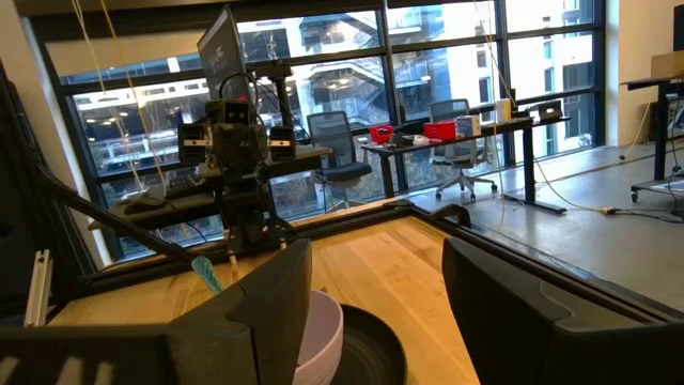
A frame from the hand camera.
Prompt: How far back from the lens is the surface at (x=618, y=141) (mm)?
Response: 4665 millimeters

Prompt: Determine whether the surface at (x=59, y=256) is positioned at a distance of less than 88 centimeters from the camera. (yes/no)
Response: yes

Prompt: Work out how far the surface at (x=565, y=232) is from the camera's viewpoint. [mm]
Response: 2711 millimeters

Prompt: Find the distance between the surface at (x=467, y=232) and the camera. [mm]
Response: 674 millimeters

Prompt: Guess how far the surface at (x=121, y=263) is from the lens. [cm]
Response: 78.4 centimeters

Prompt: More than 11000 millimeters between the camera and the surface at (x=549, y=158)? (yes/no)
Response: no

